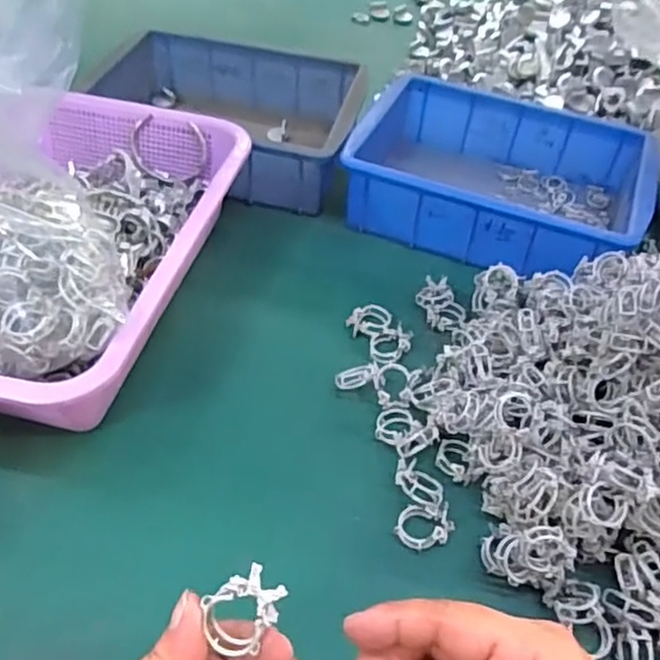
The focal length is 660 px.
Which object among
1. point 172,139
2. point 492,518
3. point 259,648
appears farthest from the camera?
point 172,139

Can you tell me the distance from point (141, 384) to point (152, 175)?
0.204m

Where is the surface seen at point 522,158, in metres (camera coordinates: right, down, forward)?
(0.187, -0.166, 0.636)

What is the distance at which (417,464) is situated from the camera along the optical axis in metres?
0.415

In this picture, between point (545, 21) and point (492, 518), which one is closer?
point (492, 518)

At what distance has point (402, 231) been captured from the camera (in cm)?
55.5

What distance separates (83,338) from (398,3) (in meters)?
0.720

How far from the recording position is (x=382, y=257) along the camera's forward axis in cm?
55.0

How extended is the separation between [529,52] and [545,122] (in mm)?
154

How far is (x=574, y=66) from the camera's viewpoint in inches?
27.49

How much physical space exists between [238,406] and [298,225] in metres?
0.193

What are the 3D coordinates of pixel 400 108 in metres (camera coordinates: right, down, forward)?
(0.068, -0.216, 0.639)

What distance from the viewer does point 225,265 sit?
0.525m

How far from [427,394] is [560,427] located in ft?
0.300

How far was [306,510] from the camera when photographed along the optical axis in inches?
15.73

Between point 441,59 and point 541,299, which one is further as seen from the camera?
point 441,59

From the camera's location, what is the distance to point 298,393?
45.7 centimetres

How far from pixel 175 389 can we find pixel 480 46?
570mm

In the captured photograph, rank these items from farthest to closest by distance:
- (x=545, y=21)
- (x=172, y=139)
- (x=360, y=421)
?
1. (x=545, y=21)
2. (x=172, y=139)
3. (x=360, y=421)

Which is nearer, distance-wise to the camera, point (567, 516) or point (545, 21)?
point (567, 516)

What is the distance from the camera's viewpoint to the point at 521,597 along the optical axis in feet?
1.193

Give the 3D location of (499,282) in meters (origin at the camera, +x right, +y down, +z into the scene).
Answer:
(0.126, -0.035, 0.486)

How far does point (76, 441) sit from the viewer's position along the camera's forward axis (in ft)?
1.369
